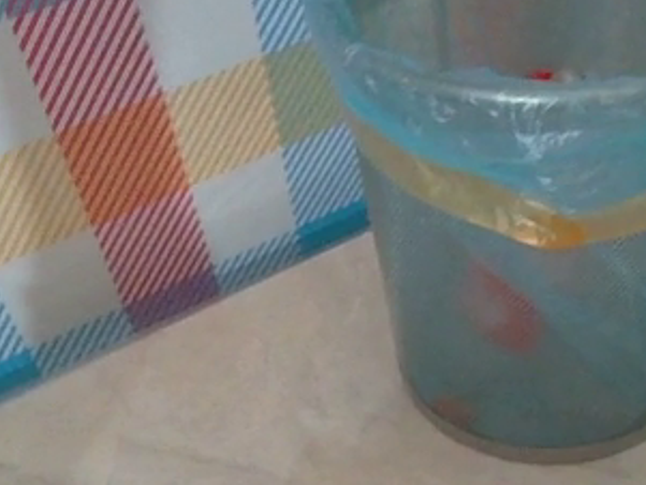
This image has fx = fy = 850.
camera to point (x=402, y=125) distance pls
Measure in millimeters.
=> approximately 392 millimeters
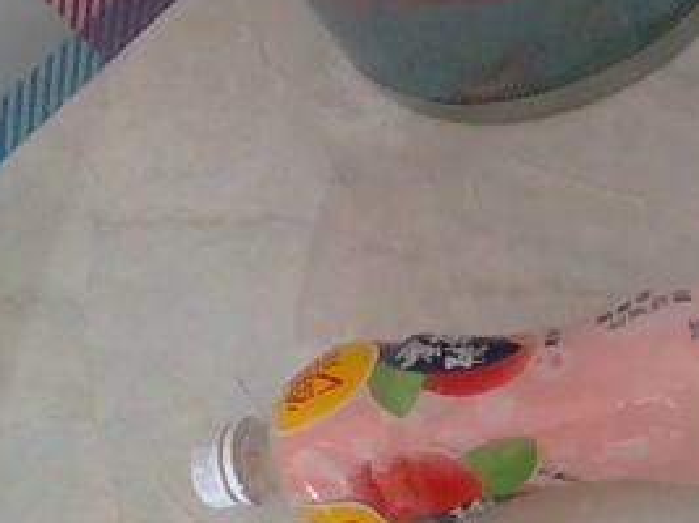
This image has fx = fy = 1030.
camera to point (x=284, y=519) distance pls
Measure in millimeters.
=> approximately 414 millimeters
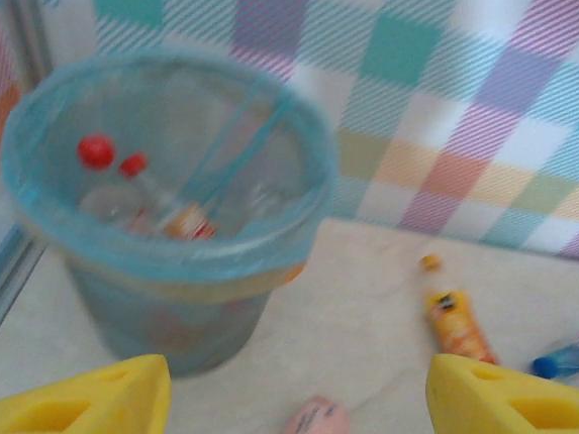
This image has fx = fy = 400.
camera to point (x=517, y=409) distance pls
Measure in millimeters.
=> approximately 68 millimeters
